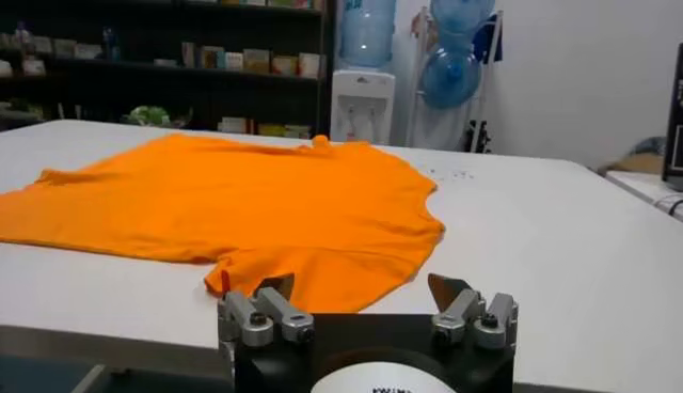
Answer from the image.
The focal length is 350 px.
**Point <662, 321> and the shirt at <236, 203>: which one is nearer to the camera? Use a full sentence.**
Between the shirt at <236, 203> and point <662, 321>, the nearer to the camera turns out to be point <662, 321>.

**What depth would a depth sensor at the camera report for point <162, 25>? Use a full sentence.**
Along the camera's viewing axis, point <162, 25> is 2.006 m out.

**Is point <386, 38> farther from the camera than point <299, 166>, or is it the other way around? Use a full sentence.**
Out of point <386, 38> and point <299, 166>, the one further from the camera is point <386, 38>.

